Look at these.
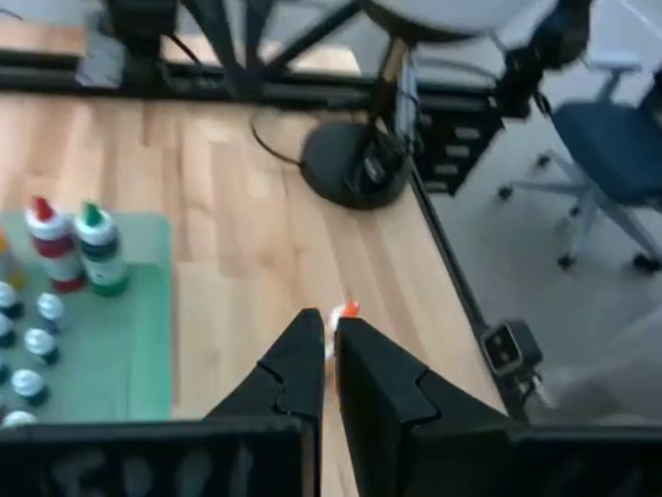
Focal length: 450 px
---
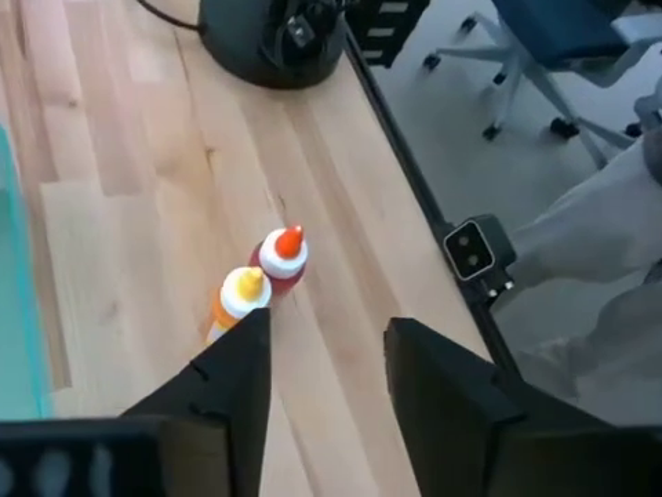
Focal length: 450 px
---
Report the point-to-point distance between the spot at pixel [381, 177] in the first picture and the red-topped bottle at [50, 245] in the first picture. Straight line: 36.9 cm.
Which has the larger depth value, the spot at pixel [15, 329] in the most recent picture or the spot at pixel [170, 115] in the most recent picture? The spot at pixel [170, 115] in the most recent picture is farther.
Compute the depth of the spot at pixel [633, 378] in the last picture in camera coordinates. 82.6 cm.
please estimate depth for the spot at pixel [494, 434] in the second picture It's about 6.2 cm away.
